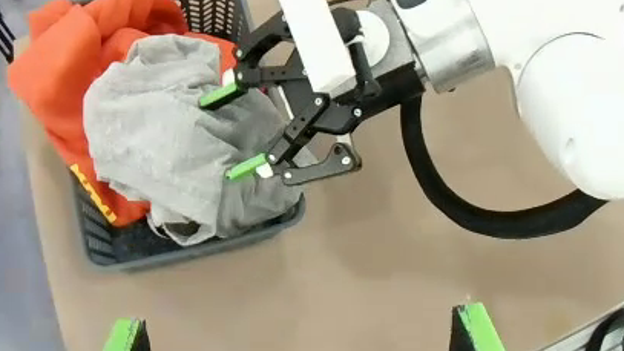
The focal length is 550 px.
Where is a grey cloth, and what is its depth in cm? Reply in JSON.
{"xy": [164, 152], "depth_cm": 43.0}
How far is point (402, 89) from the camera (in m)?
0.384
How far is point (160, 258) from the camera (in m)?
0.510
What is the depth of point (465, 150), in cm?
71.8
